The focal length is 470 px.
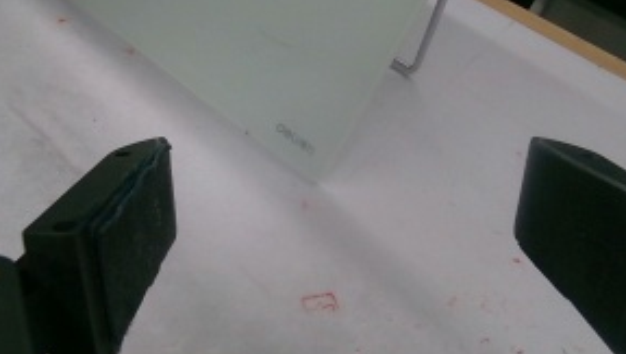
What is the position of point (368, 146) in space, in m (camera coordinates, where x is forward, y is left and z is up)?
(0.248, -0.029, 0.016)

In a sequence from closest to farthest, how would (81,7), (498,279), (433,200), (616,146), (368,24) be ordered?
(368,24), (498,279), (433,200), (81,7), (616,146)

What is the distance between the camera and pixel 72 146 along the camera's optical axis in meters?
0.20

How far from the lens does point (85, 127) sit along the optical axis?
0.21 metres

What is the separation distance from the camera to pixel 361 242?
0.673 feet

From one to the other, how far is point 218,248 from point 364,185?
79mm

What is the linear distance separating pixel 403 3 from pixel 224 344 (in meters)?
0.14

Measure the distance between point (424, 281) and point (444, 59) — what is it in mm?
187

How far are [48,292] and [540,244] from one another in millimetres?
88

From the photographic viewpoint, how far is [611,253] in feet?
0.26

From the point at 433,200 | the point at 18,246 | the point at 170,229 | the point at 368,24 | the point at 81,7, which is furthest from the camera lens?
the point at 81,7

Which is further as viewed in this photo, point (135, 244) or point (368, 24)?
point (368, 24)

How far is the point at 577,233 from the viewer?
86 millimetres

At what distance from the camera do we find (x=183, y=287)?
17.1 cm

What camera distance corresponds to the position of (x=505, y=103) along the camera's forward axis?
31.2cm

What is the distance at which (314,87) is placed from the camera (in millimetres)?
208

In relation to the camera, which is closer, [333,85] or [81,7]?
[333,85]

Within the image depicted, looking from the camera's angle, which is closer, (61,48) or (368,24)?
(368,24)

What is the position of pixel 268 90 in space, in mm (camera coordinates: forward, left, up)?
(219, 21, 41)

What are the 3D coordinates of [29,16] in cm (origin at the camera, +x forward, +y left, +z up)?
(24.8, 15.4, 8.7)

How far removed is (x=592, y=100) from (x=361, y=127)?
197 millimetres

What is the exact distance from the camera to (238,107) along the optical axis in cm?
22.9

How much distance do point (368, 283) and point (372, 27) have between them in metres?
0.10
